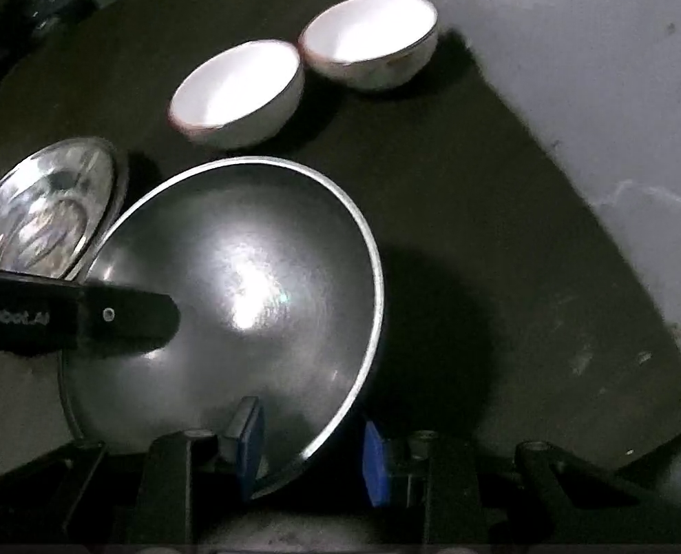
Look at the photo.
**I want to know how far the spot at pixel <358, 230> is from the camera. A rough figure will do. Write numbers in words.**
one hundred fifty-three millimetres

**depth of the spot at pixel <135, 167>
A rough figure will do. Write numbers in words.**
three hundred thirty-seven millimetres

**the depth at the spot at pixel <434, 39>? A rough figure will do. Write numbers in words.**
two hundred seventy-six millimetres

